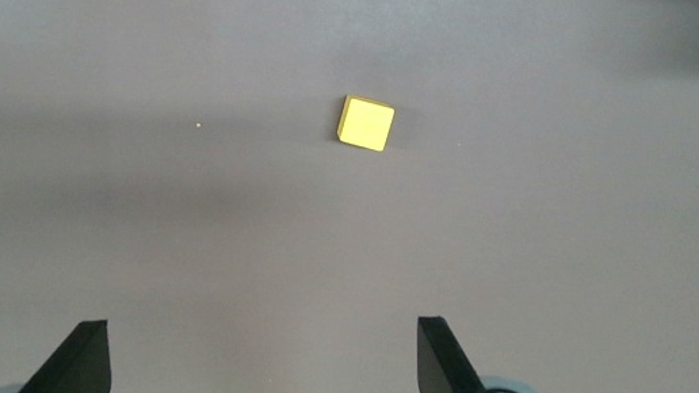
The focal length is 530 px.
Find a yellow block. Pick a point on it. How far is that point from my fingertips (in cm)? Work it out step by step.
Where the fingertips would meet: pixel (264, 328), depth ≈ 16.4 cm
Yellow block: pixel (366, 121), depth ≈ 58.2 cm
Ahead = object depth - fingertip depth = 58.2 - 16.4 = 41.8 cm
Right of the fingertips ≈ 8.6 cm
Down from the fingertips ≈ -7.8 cm
Straight-line distance = sqrt(ahead^2 + right^2 + down^2) = sqrt(41.8^2 + 8.6^2 + (-7.8)^2) = 43.4 cm
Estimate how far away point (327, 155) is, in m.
0.635
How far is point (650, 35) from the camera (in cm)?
60.7
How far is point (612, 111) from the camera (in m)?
0.622
